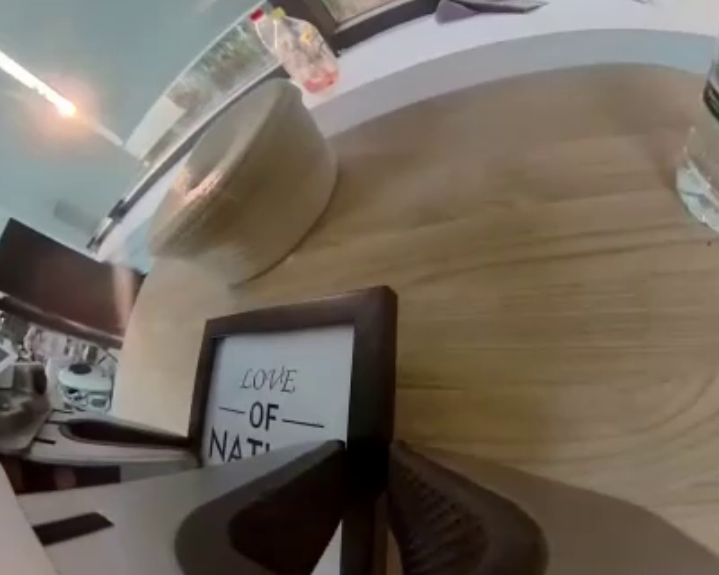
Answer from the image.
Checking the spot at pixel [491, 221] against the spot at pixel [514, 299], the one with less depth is the spot at pixel [514, 299].
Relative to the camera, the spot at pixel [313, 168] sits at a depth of 22.9 centimetres.
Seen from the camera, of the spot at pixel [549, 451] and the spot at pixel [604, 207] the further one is the spot at pixel [604, 207].
